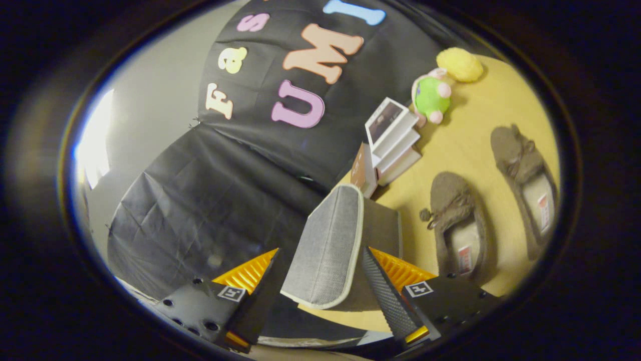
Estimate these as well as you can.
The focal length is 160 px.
**Question:** Looking at this photo, what's the depth of point column 209, row 121? A rough figure will do.
**Answer:** ~991 mm

**Question:** How much larger is the depth of point column 199, row 183 than that of point column 325, row 86? A rough figure will do.
**Answer:** ~183 mm

**Question:** Work out whether point column 360, row 79 or point column 253, row 210 is the more distant one.
**Answer:** point column 253, row 210

**Question:** From the camera's viewpoint, is point column 391, row 143 closer in than point column 254, row 133?
**Answer:** yes

